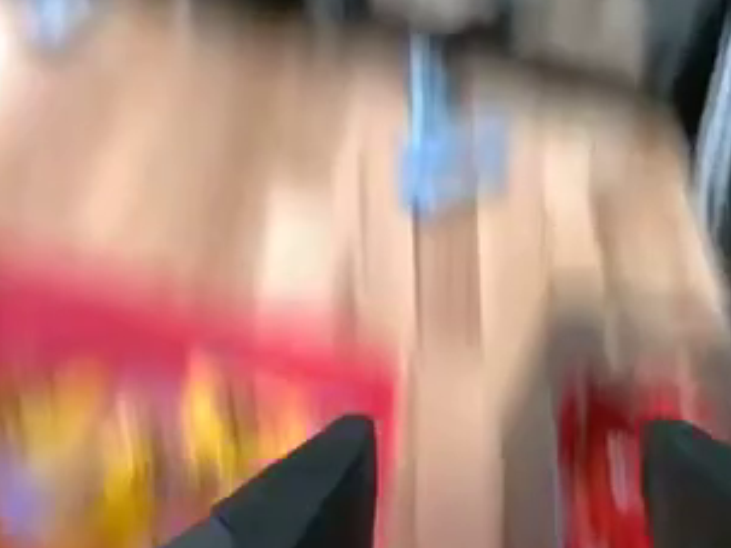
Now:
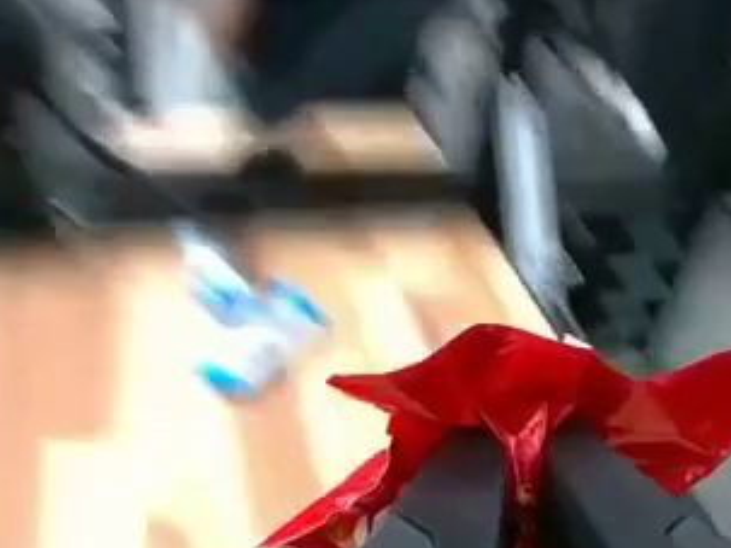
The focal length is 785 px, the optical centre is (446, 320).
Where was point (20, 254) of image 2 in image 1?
[272, 47]
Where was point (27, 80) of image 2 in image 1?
out of view
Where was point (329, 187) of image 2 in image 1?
[541, 66]
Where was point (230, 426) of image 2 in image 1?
[414, 233]
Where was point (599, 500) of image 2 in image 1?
on the gripper
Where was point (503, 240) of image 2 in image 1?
[682, 159]
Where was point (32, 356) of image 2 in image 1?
[270, 130]
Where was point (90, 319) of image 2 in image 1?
[319, 116]
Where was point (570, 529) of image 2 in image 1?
on the gripper
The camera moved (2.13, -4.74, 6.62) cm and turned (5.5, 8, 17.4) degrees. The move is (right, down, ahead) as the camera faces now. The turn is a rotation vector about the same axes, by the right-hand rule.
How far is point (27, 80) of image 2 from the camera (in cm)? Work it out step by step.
Same point in image 1: out of view, so can't triangulate
Estimated depth ≈ 48.2 cm
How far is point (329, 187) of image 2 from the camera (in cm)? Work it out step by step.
Same point in image 1: (541, 66)
Lens distortion: small
Corrected for the turn = (541, 66) rotated by (-5.5, -8, -17.4) degrees = (365, 146)
Parallax in y = 146 - 187 = -41 px
Pixels from centre = 146 - 320 = -174 px
Depth = (focal length · move down - pixels from centre · move ahead) / parallax = (785 · (-4.74) - (-174) · 6.62) / (-41) = (-3720.9 - (-1151.88)) / (-41) = -2569.02 / (-41) = 62.7 cm
